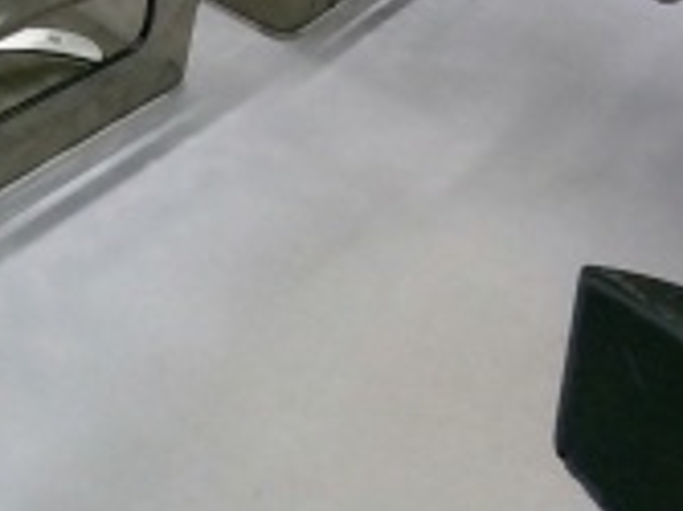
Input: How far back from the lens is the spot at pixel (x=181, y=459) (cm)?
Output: Maybe 22.9 centimeters.
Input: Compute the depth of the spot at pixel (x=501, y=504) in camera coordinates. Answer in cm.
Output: It's 24.9 centimeters away.
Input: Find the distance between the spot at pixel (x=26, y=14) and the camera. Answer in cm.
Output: Close to 23.6 centimeters.
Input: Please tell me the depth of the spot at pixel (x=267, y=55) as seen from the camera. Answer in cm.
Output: Roughly 37.1 centimeters from the viewpoint.
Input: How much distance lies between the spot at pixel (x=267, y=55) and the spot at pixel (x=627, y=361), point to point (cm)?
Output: Straight line: 29.9 centimeters.
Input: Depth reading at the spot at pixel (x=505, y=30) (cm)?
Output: Looks like 43.3 centimeters.
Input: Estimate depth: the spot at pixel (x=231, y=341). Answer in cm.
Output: 26.1 centimeters from the camera.
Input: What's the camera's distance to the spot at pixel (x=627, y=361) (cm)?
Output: 9.4 centimeters from the camera.
